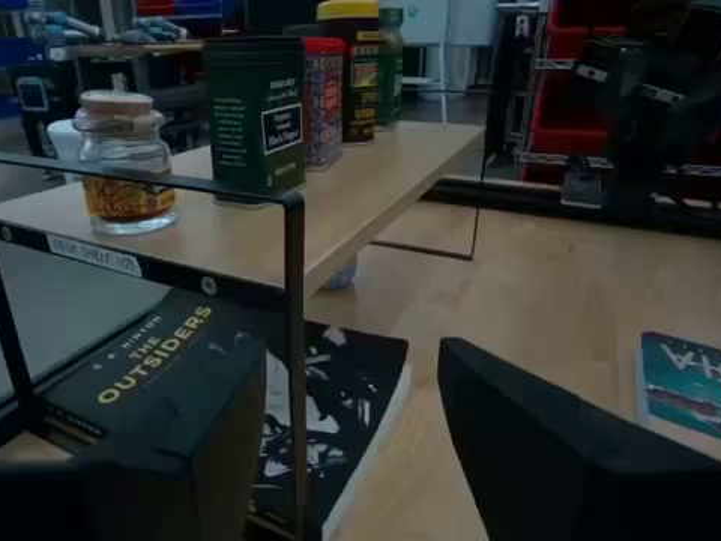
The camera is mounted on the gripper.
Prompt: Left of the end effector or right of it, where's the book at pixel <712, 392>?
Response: right

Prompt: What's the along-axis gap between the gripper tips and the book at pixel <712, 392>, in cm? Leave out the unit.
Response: 17.7

